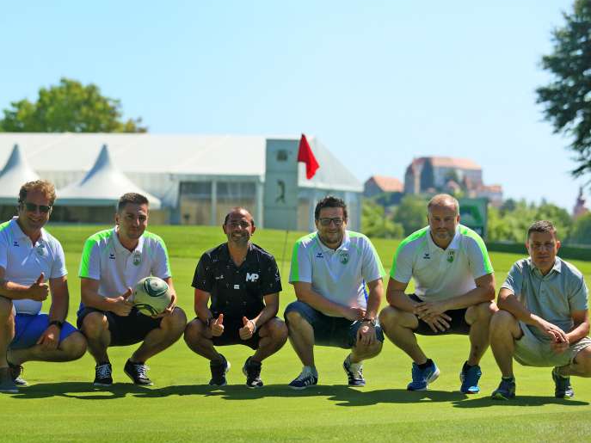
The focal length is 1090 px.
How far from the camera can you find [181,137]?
69.4 metres

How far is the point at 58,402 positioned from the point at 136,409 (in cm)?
73

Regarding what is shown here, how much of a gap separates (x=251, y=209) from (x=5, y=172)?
14254 millimetres

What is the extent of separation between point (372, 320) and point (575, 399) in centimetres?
189

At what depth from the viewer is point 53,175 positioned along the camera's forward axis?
65015 mm

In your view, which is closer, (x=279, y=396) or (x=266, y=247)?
(x=279, y=396)

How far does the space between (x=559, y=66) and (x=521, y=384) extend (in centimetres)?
4590

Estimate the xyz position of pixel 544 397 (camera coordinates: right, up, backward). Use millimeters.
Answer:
(2005, -1422, -8819)

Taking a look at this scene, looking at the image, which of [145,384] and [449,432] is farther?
[145,384]

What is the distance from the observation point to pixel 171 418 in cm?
735

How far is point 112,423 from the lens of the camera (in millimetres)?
7072

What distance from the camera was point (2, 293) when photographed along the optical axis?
29.1ft

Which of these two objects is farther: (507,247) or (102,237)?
(507,247)

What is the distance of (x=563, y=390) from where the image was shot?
8.81 meters

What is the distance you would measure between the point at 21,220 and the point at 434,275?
11.8ft

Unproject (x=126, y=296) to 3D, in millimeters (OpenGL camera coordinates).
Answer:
(-1481, -657, -9542)

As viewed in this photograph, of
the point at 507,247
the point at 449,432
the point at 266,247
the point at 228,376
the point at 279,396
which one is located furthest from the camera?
the point at 507,247

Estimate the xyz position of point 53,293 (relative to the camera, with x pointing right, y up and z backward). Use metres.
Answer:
(-2.07, -0.62, -9.31)

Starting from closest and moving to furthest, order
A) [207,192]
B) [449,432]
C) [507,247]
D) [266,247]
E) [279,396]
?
[449,432] → [279,396] → [266,247] → [507,247] → [207,192]

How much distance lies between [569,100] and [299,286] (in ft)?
150

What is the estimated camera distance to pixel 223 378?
964cm

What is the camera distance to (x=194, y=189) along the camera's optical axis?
212 ft

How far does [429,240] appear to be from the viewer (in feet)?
31.2
